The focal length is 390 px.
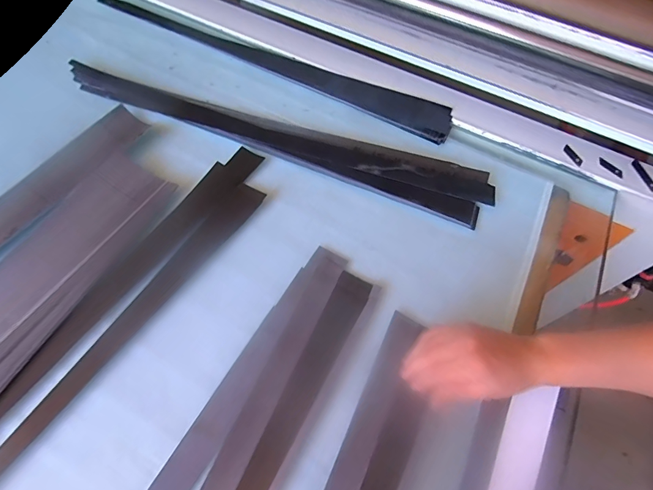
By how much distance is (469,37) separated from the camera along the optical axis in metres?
0.603

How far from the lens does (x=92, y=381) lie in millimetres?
483

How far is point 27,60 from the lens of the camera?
761 millimetres

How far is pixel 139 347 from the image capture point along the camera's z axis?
503 mm

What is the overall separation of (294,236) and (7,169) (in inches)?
18.14

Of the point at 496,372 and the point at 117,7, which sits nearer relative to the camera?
the point at 496,372

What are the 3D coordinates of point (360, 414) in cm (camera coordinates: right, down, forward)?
(4.1, 20.5, 47.4)

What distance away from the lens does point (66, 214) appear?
1.843 feet

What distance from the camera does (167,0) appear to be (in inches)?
34.21

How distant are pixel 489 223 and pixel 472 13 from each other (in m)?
0.317

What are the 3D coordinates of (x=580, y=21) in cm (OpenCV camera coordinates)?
(38.6, -33.9, 59.4)

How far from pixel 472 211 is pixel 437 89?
0.920 ft

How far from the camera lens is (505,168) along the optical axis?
2.181 feet

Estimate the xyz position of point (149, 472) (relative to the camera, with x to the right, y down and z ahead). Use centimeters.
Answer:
(-19.3, 24.8, 42.7)

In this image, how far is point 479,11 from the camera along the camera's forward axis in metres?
0.586

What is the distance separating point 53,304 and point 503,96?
758 mm

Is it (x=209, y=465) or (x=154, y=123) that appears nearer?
(x=209, y=465)

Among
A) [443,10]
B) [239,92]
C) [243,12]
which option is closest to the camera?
[443,10]

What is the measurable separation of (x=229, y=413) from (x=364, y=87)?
595 mm

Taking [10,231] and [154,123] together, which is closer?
[10,231]

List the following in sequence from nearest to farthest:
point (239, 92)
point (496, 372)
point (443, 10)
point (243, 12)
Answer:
point (496, 372), point (443, 10), point (239, 92), point (243, 12)

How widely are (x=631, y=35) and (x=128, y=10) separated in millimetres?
945

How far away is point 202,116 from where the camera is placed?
695mm
